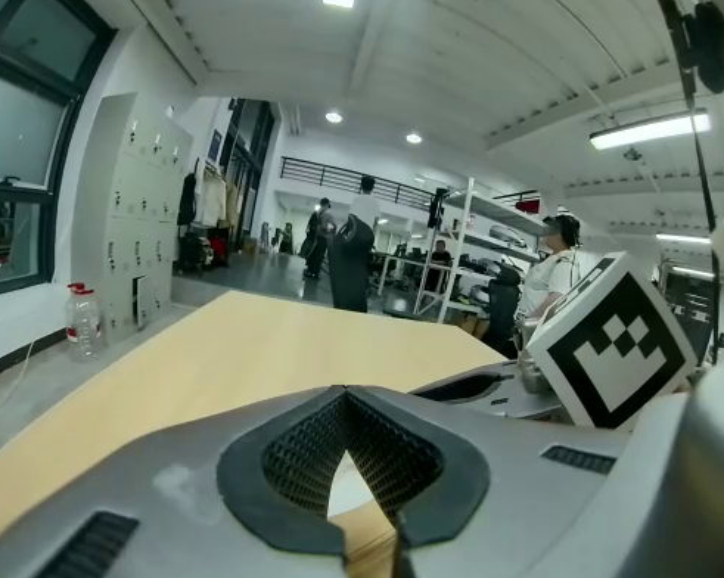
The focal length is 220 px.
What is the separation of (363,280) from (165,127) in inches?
78.05

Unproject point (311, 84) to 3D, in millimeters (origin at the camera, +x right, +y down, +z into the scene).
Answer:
(-517, -2287, 1902)

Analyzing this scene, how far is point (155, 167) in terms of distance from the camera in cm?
119.2

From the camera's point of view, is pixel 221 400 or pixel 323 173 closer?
pixel 221 400

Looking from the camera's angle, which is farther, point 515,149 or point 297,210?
point 297,210

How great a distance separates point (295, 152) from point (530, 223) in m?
4.829

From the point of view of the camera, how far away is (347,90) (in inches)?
77.37

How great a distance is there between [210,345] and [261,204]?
196.76 inches

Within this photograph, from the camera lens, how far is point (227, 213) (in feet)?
9.362

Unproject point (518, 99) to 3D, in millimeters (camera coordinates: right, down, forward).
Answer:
(1628, -1863, 1578)

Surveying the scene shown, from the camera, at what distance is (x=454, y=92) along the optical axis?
5.843 ft

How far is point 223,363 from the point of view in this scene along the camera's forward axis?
0.364 m

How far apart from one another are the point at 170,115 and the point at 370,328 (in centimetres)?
223.5

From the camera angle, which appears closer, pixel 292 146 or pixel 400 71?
pixel 400 71

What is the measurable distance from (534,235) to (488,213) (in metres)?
1.113

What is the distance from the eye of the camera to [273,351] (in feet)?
1.509

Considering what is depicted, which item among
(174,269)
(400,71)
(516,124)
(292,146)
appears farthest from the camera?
(292,146)

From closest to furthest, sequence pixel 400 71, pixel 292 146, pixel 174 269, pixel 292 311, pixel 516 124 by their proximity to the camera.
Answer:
1. pixel 292 311
2. pixel 400 71
3. pixel 516 124
4. pixel 174 269
5. pixel 292 146

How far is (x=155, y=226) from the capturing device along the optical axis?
1406mm

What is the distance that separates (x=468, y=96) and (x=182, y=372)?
3.004 meters

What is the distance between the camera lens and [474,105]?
191.2cm

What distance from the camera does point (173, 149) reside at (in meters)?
1.322

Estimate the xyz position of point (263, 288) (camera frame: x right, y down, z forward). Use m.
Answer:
(-1.277, -0.001, 2.731)
